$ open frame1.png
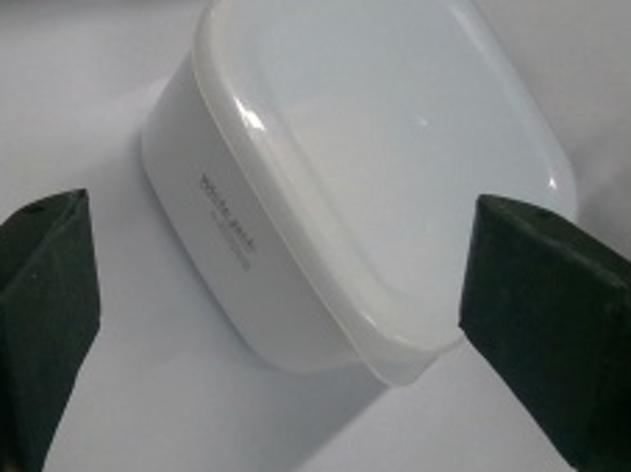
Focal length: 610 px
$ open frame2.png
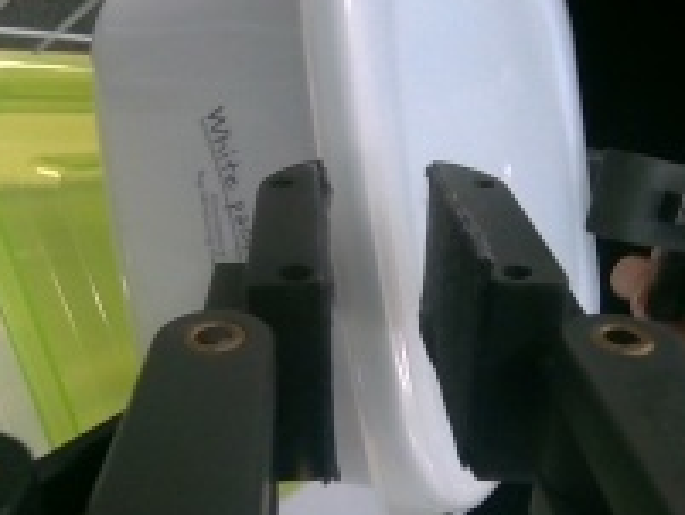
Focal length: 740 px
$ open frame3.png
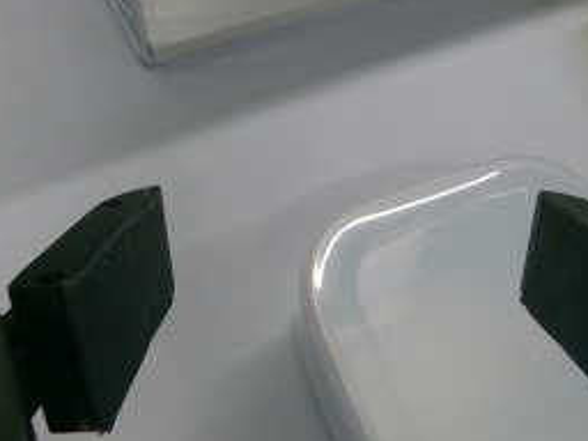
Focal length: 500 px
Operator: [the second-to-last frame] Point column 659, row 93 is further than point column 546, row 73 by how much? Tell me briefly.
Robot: Point column 659, row 93 sits deeper in the scene than point column 546, row 73, by 726 millimeters.
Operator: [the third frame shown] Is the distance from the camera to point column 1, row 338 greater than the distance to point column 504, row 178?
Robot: no
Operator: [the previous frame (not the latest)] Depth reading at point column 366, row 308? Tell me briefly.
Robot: Looking through the camera, point column 366, row 308 is about 109 millimeters away.
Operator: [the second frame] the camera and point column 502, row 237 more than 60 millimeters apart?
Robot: yes
